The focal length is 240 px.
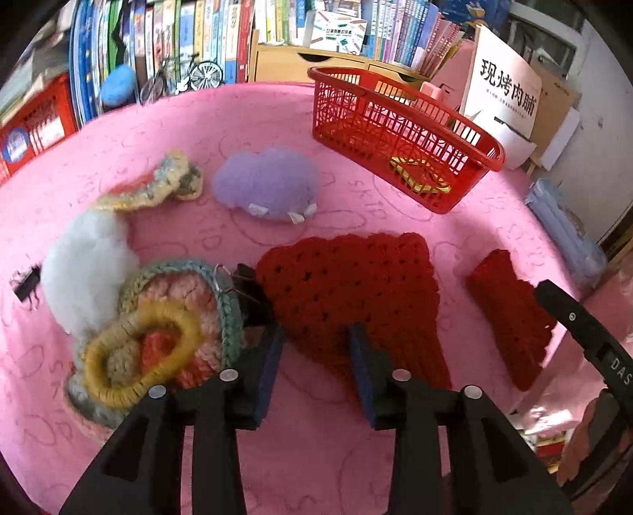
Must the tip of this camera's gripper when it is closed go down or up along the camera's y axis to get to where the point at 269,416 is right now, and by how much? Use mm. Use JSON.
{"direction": "down", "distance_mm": 40}

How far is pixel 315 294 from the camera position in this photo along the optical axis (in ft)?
0.397

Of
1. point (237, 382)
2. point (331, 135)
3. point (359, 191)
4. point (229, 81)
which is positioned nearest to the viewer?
point (237, 382)

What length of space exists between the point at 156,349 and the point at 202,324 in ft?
0.086

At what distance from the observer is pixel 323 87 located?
197 mm

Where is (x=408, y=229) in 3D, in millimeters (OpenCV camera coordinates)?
(78, -32, 196)

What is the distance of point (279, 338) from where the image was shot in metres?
0.105

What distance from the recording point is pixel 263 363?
0.277 feet

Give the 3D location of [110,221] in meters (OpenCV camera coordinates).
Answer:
(-0.124, -0.028, 0.105)

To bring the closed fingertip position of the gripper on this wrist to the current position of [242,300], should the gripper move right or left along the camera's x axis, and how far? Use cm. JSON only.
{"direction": "left", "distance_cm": 3.7}

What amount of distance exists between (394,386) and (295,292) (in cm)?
6.7

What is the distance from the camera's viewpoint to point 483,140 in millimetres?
220

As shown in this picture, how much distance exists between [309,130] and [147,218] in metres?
0.211

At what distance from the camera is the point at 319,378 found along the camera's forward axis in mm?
119

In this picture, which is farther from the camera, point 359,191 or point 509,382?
point 359,191

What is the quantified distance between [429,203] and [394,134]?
7.6cm

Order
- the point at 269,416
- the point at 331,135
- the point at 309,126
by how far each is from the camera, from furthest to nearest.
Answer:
1. the point at 309,126
2. the point at 331,135
3. the point at 269,416

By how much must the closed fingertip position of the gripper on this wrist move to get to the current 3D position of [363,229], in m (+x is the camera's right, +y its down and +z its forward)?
(0.036, -0.063, 0.054)

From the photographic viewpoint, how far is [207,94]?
30.6 cm

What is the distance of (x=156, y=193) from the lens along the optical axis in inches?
5.14

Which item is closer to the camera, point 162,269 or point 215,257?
point 162,269

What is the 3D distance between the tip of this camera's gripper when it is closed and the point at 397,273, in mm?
57

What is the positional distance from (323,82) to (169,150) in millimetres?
173

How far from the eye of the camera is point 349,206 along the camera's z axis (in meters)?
0.197

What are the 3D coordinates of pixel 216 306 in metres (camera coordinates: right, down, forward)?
(-0.047, 0.018, 0.107)

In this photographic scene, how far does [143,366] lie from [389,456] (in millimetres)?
134

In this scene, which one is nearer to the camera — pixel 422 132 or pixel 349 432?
pixel 349 432
